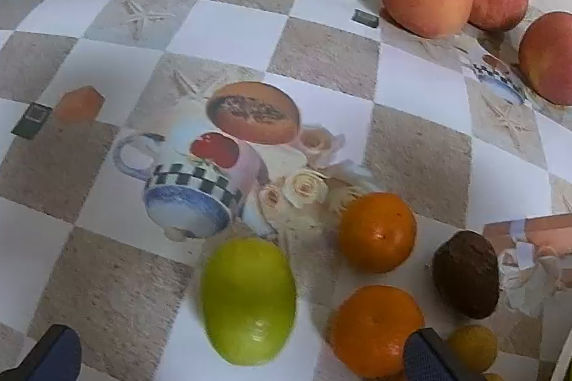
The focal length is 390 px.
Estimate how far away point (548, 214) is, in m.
0.188
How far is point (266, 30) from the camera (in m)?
0.239
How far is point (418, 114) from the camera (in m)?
0.212
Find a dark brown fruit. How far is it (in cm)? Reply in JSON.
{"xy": [466, 275], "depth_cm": 15.3}
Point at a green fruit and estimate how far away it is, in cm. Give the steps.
Position in the image: (248, 302)
Edge pixels: (245, 366), (249, 236)
Size in the image = sqrt((249 - 245)^2 + (366 - 236)^2) = 130 px
Physical size ≈ 5.1 cm
Distance from the camera = focal length * physical size / size in the image = 390 * 5.1 / 130 = 15.3 cm
